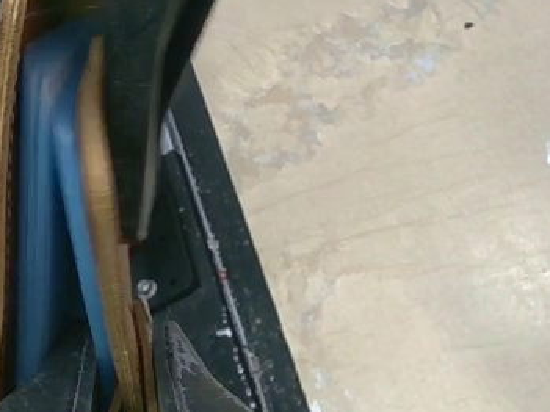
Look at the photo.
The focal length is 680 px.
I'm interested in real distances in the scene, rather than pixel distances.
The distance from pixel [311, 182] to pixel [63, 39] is 360 mm.
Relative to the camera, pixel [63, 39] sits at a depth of 110 mm.
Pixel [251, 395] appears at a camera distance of 406 mm.
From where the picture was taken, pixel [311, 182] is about 465 mm away.
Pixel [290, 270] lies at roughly 440 mm from the camera.
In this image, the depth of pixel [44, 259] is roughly 111 mm.
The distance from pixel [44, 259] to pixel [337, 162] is 362 mm.
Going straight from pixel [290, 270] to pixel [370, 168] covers 82 mm.
